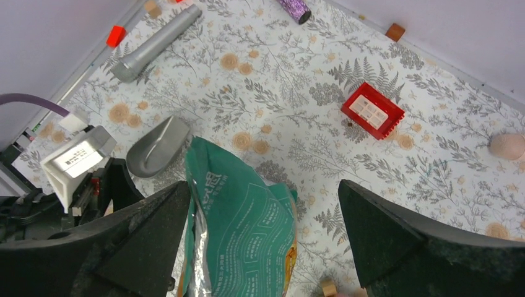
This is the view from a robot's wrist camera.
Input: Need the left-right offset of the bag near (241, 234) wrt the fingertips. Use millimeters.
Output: left 21
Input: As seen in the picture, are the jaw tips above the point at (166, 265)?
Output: yes
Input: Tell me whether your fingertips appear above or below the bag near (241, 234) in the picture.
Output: above
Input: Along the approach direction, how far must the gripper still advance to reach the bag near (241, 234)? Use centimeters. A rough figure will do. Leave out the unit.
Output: 2
